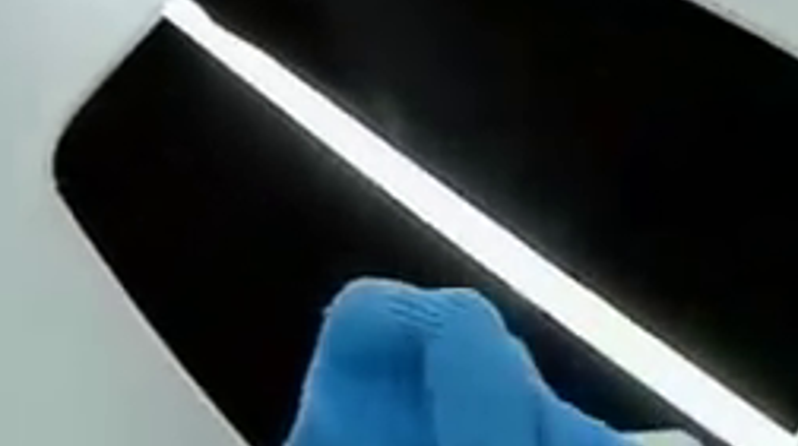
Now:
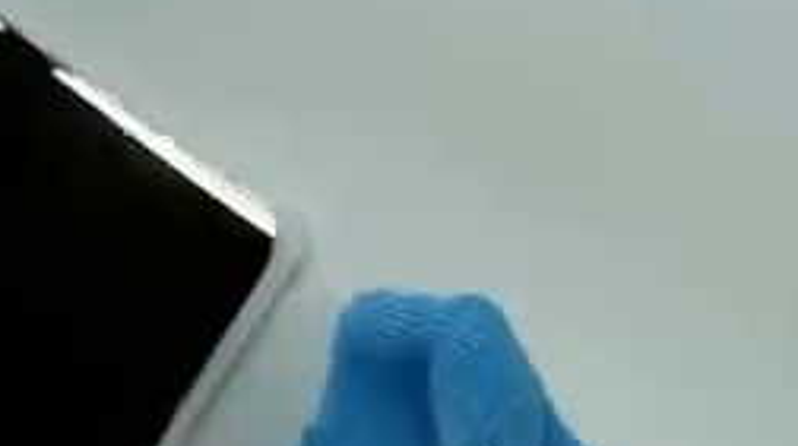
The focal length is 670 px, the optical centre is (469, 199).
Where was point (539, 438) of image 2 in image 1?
on the gripper
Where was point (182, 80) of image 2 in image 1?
out of view
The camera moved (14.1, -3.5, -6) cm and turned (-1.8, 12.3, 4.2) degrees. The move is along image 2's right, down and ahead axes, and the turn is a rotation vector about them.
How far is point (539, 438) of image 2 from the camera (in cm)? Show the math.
Match in image 1: it moves with the camera, so can't triangulate
Depth by eye ≈ 11.4 cm
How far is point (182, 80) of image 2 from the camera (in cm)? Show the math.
Match in image 1: out of view, so can't triangulate
Depth by eye ≈ 24.7 cm
